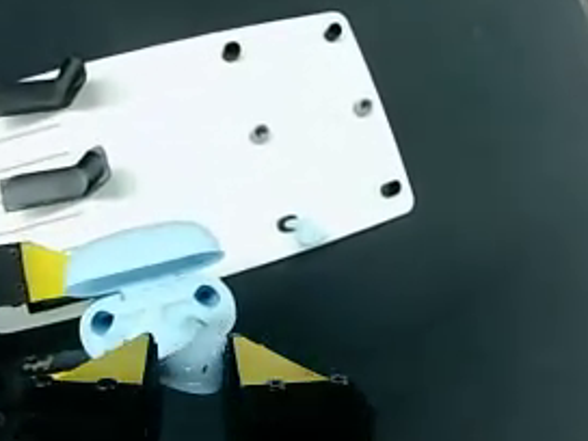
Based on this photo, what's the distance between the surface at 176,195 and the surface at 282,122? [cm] 8.6
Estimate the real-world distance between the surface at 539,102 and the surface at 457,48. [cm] 10.8
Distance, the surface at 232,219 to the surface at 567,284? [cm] 33.3
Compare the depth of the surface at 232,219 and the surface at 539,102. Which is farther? surface at 539,102
